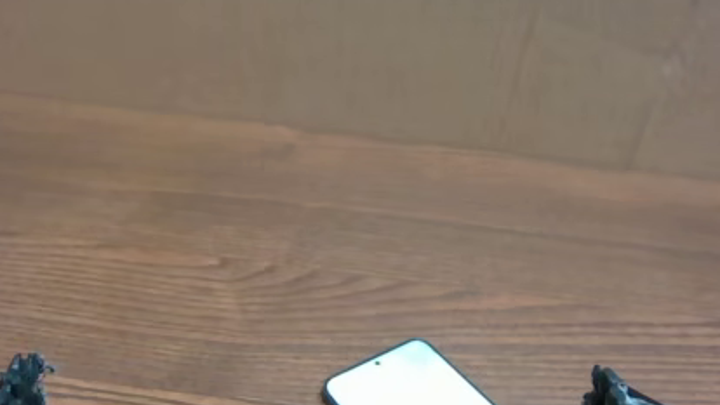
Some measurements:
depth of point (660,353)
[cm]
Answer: 37.7 cm.
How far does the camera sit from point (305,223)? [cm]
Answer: 45.3 cm.
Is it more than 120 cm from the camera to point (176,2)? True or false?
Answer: False.
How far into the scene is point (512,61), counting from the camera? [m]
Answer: 0.588 m.
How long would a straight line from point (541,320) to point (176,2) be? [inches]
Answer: 17.7 in.
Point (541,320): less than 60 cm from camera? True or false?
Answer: True.
